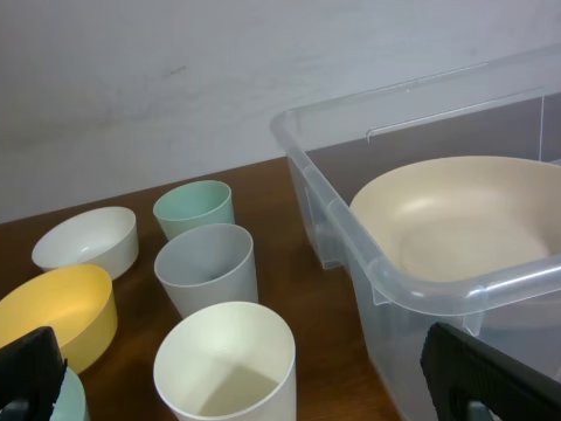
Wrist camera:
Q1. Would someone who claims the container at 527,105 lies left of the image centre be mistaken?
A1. yes

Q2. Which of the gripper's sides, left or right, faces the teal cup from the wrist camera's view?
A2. left

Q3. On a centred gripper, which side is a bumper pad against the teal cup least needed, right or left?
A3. right

